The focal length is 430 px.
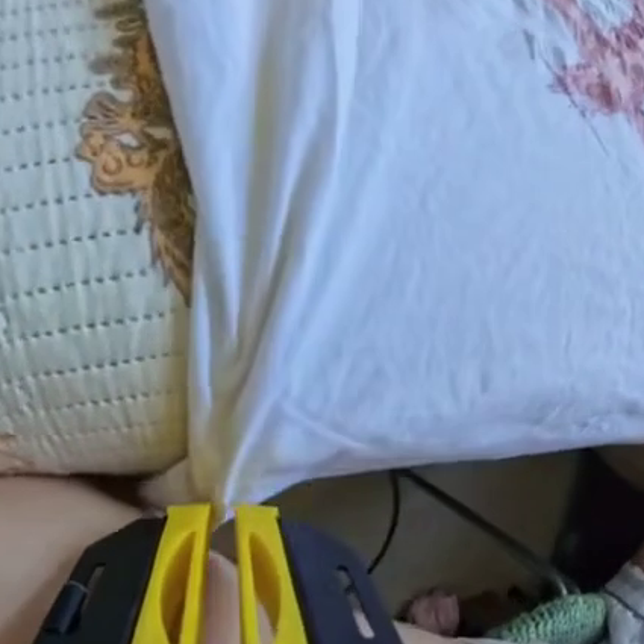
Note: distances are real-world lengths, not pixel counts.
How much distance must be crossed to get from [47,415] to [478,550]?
129.6 cm

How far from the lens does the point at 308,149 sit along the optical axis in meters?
0.194

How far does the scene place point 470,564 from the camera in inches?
44.21

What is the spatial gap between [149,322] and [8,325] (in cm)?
5.9

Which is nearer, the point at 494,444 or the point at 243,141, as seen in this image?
the point at 243,141

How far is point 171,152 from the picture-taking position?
17.3cm

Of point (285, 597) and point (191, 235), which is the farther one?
point (191, 235)

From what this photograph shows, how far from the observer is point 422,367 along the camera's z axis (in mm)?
222

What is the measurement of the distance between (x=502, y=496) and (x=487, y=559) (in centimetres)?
21.0

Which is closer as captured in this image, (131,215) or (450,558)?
(131,215)

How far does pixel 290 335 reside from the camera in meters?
0.186

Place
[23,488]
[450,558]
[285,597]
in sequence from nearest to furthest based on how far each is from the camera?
[285,597] < [23,488] < [450,558]

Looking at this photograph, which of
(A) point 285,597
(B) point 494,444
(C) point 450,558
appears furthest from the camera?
(C) point 450,558

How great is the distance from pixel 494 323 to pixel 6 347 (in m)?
0.242

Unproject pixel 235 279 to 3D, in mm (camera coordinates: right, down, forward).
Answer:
(-35, -18, 180)

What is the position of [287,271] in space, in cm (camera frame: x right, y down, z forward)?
(-1.4, -2.1, 18.6)

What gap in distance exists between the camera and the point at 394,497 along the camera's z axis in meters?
0.971

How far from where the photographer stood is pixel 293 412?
19.3cm

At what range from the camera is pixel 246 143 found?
0.593ft

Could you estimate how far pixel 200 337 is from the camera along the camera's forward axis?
0.177 meters

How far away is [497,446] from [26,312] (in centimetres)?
27.4

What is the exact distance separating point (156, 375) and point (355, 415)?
9.7 cm

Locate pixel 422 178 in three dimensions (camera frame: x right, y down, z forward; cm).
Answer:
(5.1, -7.4, 21.9)
